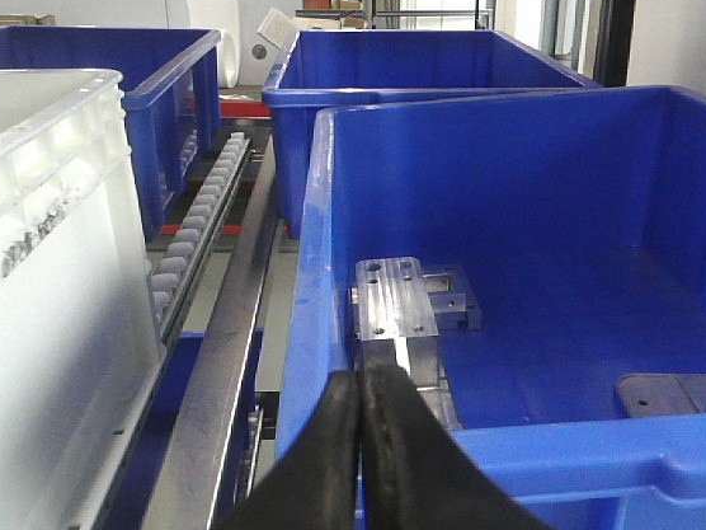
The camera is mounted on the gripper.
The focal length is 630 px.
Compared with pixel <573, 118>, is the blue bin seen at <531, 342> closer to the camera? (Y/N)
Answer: Y.
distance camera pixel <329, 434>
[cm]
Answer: 9.0 centimeters.
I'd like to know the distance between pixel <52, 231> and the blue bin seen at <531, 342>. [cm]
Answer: 35.3 centimeters.
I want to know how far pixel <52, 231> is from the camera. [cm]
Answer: 32.4 centimeters.
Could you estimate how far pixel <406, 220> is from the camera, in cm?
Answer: 62.4 centimeters.
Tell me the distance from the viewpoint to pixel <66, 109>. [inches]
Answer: 12.7 inches.
